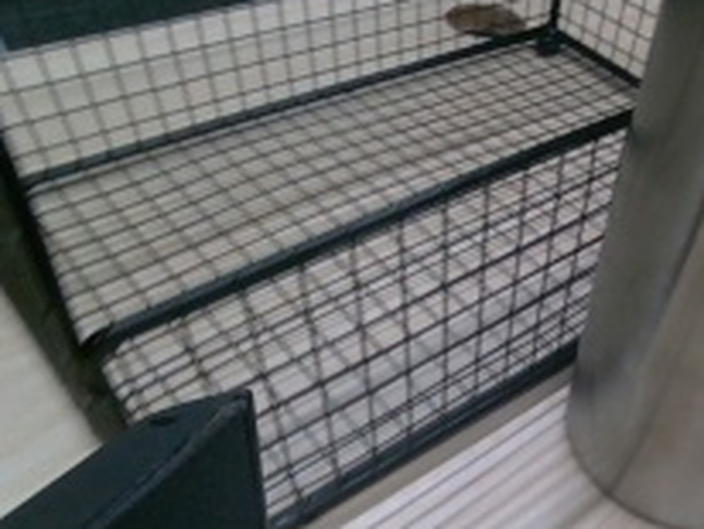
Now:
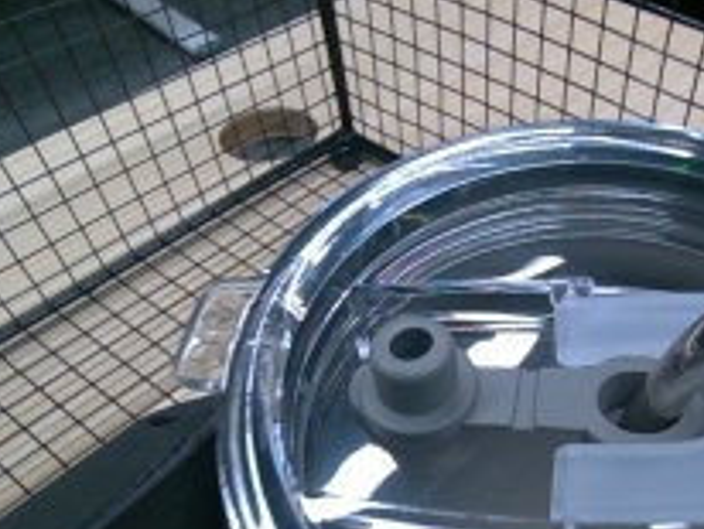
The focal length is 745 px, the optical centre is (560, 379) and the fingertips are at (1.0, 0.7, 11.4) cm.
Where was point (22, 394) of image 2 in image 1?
[248, 157]
